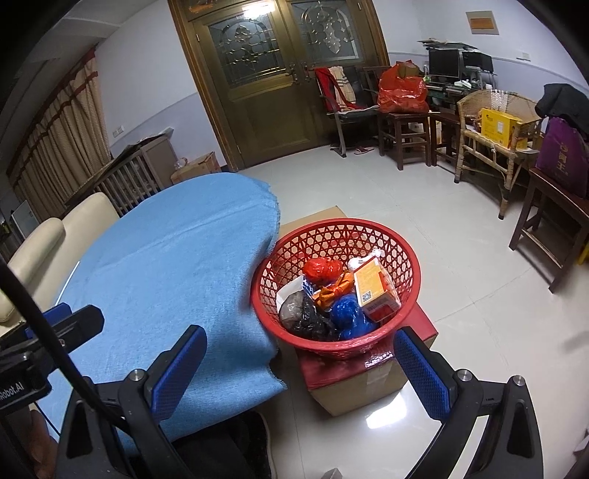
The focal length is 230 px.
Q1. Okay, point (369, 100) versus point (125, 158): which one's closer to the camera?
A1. point (125, 158)

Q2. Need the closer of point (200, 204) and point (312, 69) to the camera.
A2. point (200, 204)

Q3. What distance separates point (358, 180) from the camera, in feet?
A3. approximately 5.6 ft

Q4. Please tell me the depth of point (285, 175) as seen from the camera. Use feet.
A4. approximately 7.0 ft

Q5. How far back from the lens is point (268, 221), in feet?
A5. approximately 1.3 ft

